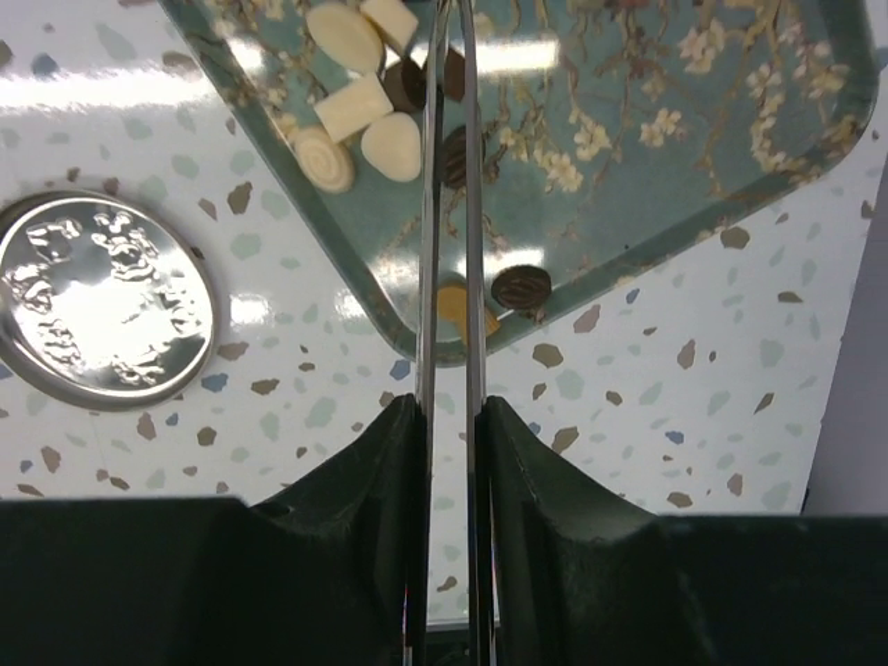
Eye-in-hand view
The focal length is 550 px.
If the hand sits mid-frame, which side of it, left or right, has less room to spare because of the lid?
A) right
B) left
B
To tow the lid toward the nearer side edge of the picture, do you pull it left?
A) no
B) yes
B
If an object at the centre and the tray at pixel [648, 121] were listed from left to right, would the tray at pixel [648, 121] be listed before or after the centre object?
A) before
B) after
B
